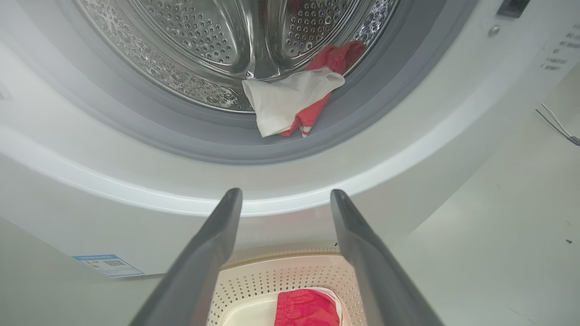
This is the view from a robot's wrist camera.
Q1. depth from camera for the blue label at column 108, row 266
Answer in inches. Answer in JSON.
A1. {"result_in": 13.5}

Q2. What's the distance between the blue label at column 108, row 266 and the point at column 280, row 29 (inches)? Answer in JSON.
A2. {"result_in": 20.9}

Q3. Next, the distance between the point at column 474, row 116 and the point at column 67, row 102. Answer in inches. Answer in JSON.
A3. {"result_in": 14.4}

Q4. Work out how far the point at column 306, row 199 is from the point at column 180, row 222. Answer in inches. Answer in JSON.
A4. {"result_in": 6.4}

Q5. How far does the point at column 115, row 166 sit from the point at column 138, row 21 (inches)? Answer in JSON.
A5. {"result_in": 13.7}

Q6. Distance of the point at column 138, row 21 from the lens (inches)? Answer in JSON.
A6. {"result_in": 15.8}

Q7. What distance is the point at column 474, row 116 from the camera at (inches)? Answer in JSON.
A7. {"result_in": 8.4}

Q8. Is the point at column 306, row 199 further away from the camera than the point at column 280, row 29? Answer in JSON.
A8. {"result": false}

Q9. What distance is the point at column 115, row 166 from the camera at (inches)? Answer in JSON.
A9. {"result_in": 8.8}

